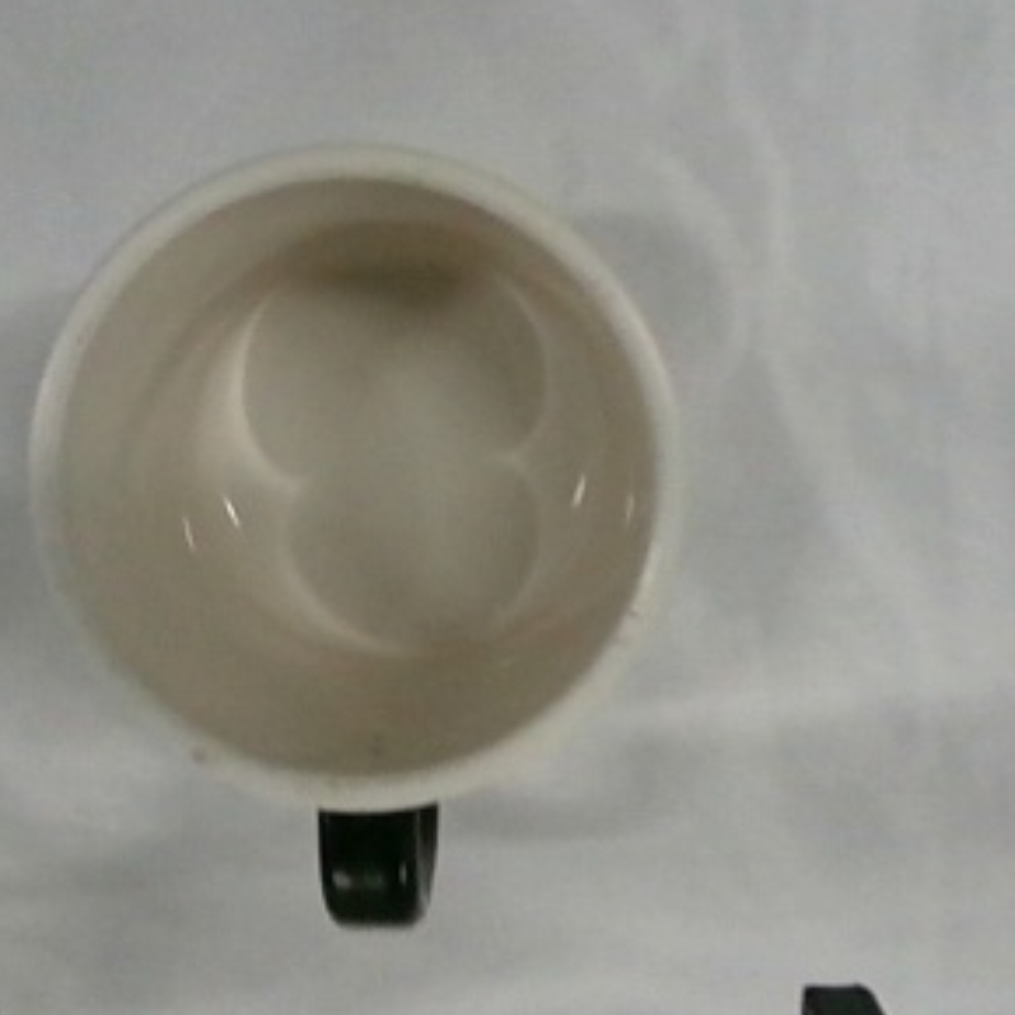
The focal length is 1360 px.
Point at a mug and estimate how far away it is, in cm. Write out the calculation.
Position in the image: (351, 446)
Edges: (140, 695), (609, 274)
Size in the image = sqrt((609 - 140)^2 + (695 - 274)^2) = 630 px
Real size ≈ 11.7 cm
Distance = focal length * real size / size in the image = 1360 * 11.7 / 630 = 25.3 cm
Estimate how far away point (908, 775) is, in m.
0.280
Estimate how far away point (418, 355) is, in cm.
27.6
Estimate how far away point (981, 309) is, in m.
0.270
